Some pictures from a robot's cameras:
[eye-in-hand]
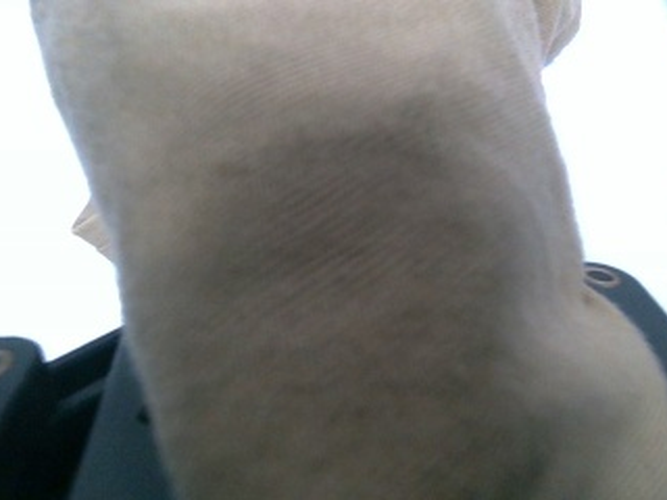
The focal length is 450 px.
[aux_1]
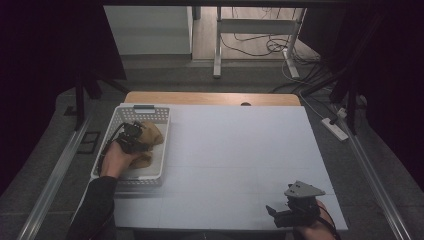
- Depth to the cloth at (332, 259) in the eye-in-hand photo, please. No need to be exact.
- 5 cm
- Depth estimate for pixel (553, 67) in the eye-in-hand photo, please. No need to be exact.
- 11 cm
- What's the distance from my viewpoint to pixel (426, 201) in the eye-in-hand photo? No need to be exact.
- 5 cm
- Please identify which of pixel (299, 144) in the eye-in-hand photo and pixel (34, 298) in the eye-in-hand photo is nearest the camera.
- Pixel (299, 144) in the eye-in-hand photo
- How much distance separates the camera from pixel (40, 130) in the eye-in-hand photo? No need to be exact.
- 12 cm
